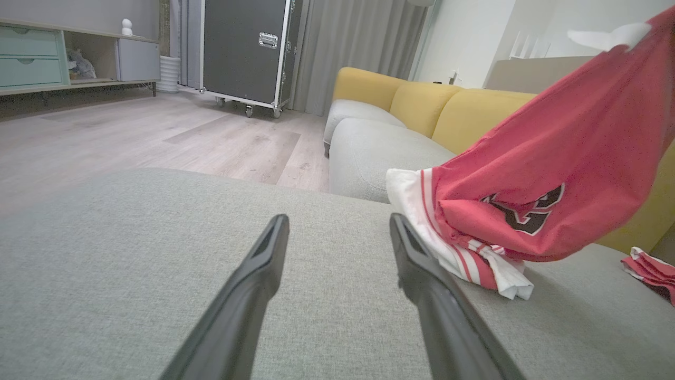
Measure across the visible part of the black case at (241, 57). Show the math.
Actual size ≈ 71.7 cm
Endpoints: (203, 56), (285, 59)
Size in pixels = √((285 − 203)² + (59 − 56)²) = 82 px
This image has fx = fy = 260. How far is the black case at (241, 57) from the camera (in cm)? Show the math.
Distance = focal length × actual size / size in pixels = 260 × 71.7 / 82 = 227.3 cm
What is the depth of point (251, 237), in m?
0.28
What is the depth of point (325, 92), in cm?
337.0
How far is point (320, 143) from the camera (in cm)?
218.2
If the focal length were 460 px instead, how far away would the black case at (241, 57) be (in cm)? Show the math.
Distance = focal length × actual size / size in pixels = 460 × 71.7 / 82 = 402.2 cm
